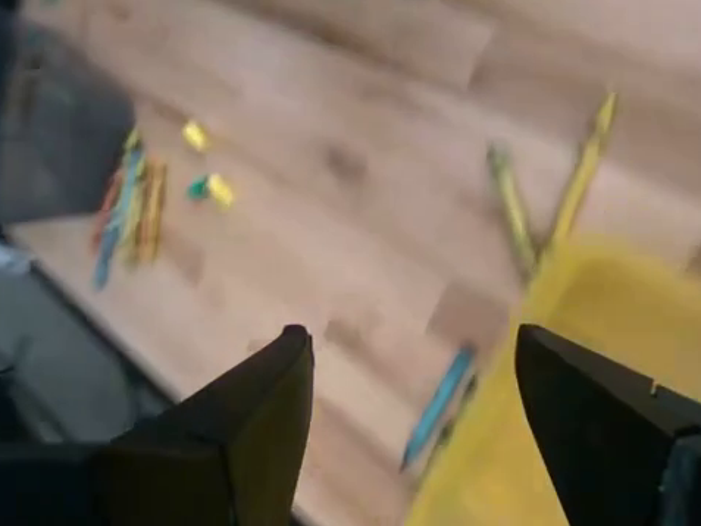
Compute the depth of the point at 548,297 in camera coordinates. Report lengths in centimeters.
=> About 25.6 centimeters from the camera.
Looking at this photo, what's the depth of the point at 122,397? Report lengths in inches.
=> The camera is 18.5 inches from the point at 122,397.
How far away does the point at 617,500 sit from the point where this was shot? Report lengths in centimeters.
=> Somewhere near 6.7 centimeters.
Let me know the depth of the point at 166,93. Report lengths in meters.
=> Looks like 0.406 meters.
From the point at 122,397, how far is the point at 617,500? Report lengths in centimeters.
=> They're about 48.8 centimeters apart.
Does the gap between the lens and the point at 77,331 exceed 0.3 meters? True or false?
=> true
